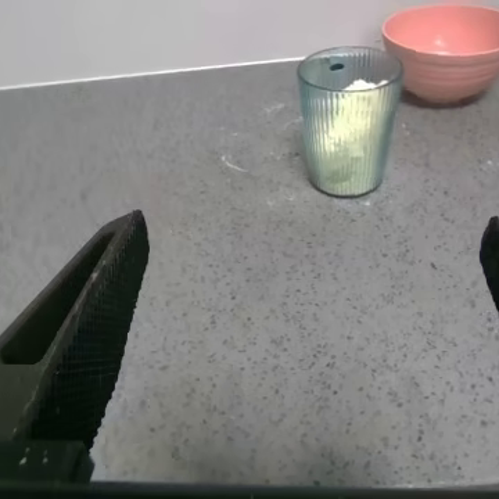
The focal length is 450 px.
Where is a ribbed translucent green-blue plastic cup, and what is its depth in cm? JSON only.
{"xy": [348, 110], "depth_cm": 34.3}
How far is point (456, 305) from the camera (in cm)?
32.1
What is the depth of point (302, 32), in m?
0.620
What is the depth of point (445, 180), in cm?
42.1
